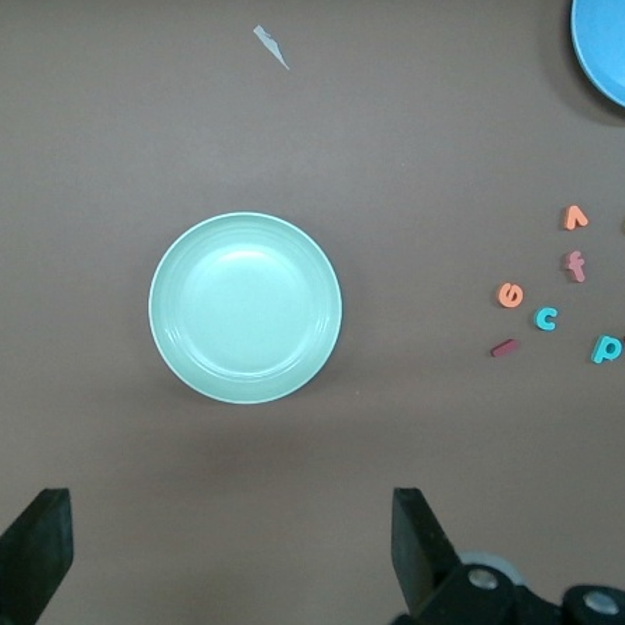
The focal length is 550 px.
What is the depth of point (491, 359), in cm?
58.9
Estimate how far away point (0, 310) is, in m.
0.579
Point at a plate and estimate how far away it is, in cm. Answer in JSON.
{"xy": [243, 296], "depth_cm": 57.2}
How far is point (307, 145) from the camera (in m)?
0.568
